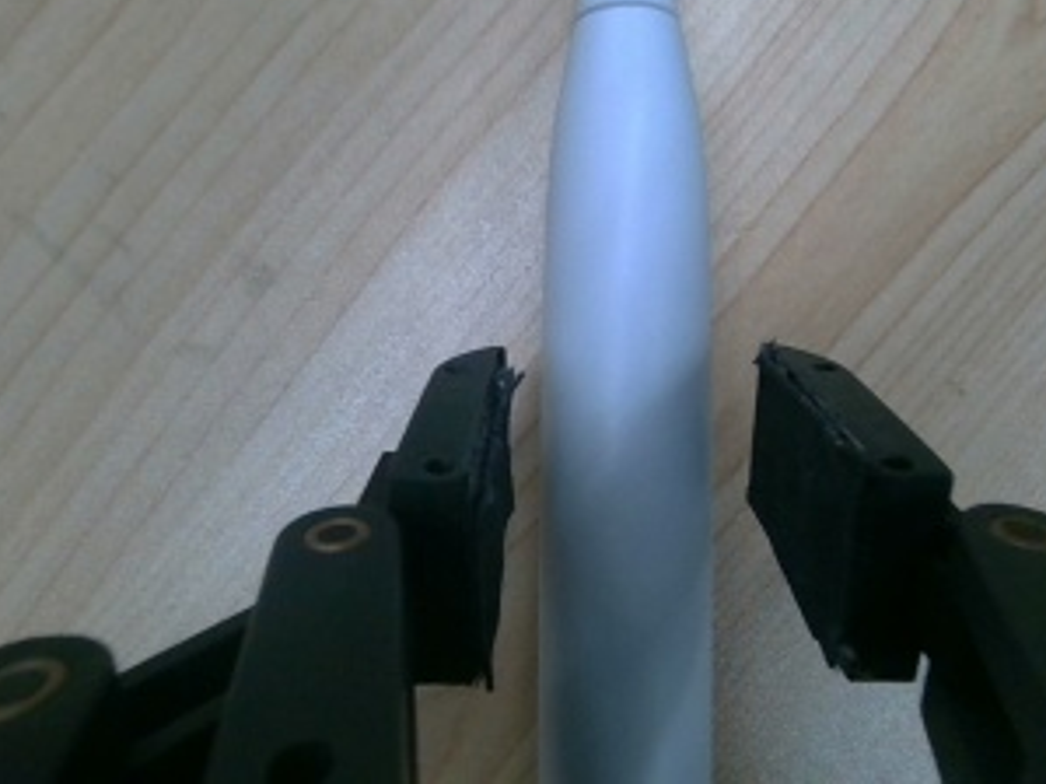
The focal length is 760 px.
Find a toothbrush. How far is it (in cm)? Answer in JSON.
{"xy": [627, 337], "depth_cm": 8.7}
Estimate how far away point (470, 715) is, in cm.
12.4
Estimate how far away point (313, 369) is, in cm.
12.5
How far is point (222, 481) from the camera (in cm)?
12.6
